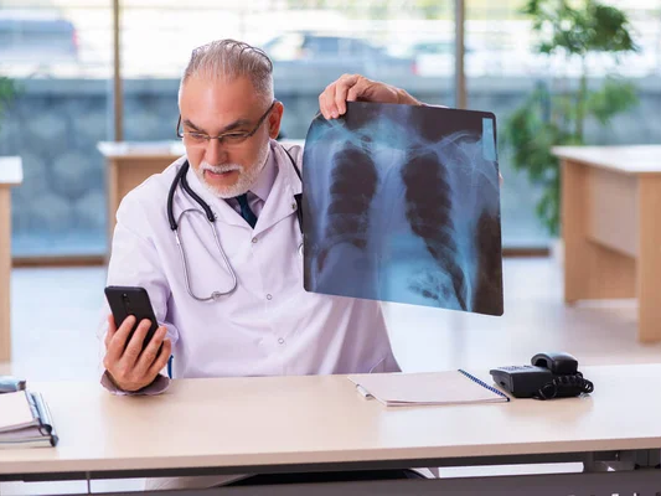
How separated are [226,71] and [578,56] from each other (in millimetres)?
5292

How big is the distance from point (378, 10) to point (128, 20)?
1.61m

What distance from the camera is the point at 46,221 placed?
715cm

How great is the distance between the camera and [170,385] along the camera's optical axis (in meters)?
2.04

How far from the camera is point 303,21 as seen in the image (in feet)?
23.6

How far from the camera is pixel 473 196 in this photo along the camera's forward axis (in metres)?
2.03

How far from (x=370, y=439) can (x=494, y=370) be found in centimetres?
43

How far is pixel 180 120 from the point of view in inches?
85.9

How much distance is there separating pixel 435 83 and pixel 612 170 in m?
2.12

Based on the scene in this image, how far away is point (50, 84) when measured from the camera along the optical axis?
7.02 metres

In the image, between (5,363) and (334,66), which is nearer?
(5,363)

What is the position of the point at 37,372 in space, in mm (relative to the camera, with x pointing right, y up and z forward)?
(-1164, -496, 4442)

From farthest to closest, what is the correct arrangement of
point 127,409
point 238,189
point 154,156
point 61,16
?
point 61,16 → point 154,156 → point 238,189 → point 127,409

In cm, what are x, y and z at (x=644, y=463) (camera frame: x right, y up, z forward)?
(52, -35, 182)

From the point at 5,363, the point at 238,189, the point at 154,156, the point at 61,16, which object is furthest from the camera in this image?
the point at 61,16

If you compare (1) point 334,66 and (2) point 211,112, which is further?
(1) point 334,66

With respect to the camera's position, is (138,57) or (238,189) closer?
(238,189)

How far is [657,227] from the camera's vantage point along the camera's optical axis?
16.0 feet

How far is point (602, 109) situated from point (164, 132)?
2.82 m

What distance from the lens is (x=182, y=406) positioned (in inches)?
74.5

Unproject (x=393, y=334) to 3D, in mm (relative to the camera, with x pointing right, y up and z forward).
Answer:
(297, -405, 5232)

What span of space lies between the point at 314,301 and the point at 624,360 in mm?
2690

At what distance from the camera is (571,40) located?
22.9 feet
